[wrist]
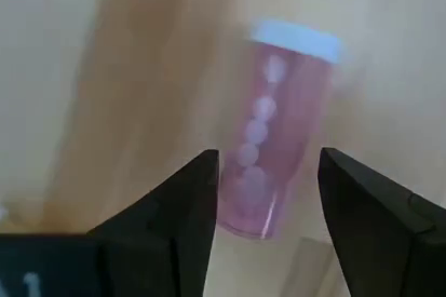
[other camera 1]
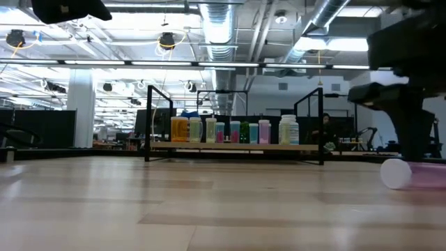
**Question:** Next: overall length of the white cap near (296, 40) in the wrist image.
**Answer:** about 1.2 inches

